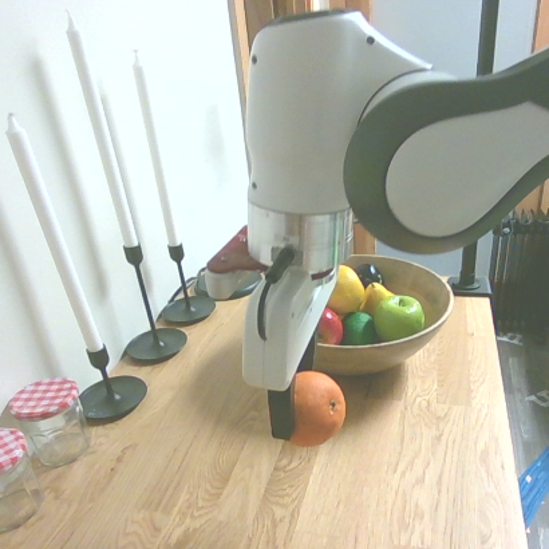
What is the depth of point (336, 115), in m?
0.363
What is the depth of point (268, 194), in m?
0.396
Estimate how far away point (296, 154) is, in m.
0.371
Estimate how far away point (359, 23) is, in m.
0.350
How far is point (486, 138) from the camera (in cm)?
28.0
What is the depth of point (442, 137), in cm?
27.9
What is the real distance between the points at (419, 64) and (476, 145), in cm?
11.9
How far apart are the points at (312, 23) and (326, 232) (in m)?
0.140
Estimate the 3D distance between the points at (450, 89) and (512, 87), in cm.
3.1
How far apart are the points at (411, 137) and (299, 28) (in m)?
0.124
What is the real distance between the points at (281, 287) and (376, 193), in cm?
11.9
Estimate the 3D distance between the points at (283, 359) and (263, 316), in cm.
3.9
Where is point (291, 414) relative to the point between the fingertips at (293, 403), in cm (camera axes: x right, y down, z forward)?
-0.1, 0.3, -4.8
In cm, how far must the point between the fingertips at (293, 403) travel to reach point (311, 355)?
5.2
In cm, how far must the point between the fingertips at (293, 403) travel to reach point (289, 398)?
6.4
